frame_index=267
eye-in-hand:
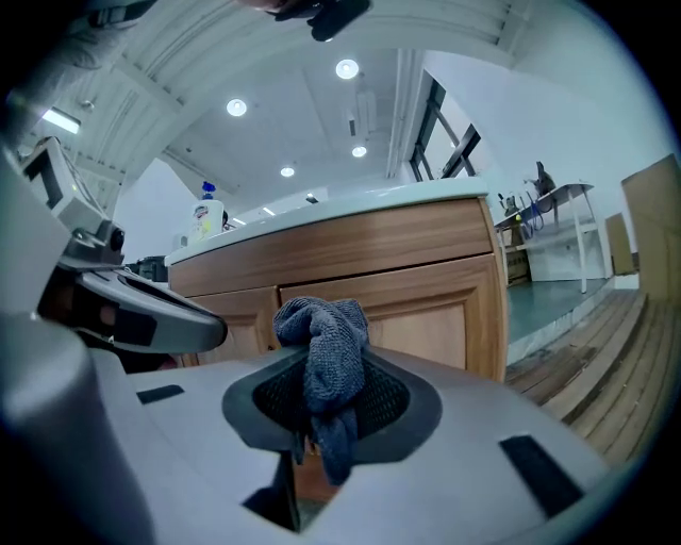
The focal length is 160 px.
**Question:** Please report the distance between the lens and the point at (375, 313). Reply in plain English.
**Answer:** Maybe 6.9 in.

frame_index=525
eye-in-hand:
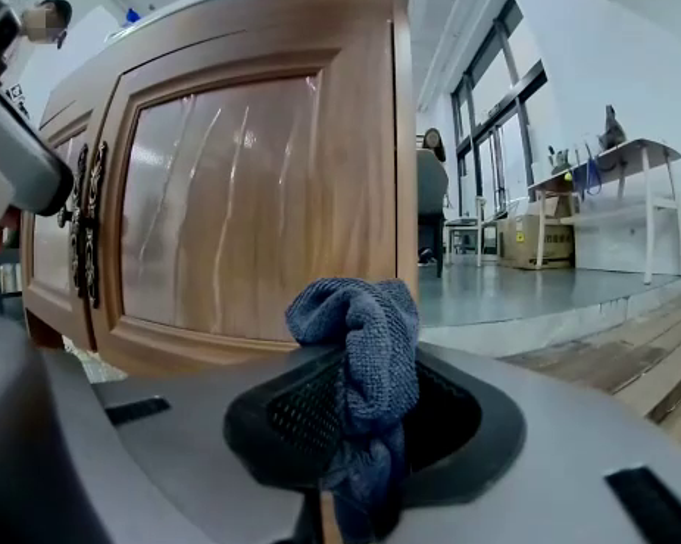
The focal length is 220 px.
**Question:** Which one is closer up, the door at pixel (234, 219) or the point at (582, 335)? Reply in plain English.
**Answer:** Going with the door at pixel (234, 219).

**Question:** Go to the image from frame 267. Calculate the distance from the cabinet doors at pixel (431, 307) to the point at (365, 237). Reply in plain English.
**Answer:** Roughly 4.4 in in a straight line.

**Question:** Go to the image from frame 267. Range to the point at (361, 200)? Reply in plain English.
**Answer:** It's about 7.2 in away.

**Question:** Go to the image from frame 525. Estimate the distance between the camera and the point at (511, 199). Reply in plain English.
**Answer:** Roughly 107.4 in from the viewpoint.

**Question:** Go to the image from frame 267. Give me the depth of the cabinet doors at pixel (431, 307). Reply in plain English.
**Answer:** The cabinet doors at pixel (431, 307) sit about 6.6 in away.

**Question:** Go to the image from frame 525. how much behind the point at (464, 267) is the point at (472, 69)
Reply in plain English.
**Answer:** Close to 49.8 in.

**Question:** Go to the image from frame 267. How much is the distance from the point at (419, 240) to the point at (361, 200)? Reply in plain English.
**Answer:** Just about 3.2 in.

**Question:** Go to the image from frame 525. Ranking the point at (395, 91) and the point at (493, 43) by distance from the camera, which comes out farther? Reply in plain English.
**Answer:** The point at (493, 43) is deeper.

